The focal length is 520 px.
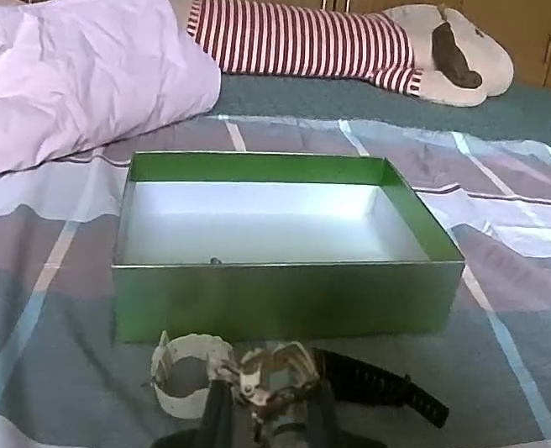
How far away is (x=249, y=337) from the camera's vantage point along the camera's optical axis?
0.392 meters

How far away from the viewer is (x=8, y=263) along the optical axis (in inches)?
16.81

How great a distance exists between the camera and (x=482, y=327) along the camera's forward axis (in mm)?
433

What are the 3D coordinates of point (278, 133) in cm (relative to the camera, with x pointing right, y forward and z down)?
(0.5, 79.3, -14.1)

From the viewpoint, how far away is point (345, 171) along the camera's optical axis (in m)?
0.555

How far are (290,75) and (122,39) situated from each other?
469 millimetres

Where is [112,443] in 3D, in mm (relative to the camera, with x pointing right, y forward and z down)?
(-103, 294, 137)

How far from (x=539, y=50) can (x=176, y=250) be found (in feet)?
4.750

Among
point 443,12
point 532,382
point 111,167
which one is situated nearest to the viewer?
point 532,382

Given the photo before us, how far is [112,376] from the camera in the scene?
1.126 feet

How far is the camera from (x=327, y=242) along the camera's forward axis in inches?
20.84

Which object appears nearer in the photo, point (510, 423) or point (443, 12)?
point (510, 423)

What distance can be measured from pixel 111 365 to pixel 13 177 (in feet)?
1.116

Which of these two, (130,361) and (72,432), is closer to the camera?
(72,432)

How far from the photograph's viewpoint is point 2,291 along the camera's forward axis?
0.388 metres

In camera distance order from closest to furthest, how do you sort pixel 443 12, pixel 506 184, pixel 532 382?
pixel 532 382, pixel 506 184, pixel 443 12

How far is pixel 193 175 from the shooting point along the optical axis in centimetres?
52.9

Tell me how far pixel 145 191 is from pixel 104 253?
85 mm

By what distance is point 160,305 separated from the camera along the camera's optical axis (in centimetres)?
36.1

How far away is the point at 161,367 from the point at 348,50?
926mm

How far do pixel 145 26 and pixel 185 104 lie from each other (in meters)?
0.144

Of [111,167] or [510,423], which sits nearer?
[510,423]

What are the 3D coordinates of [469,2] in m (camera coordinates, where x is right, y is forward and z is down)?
(0.555, 1.322, -0.645)
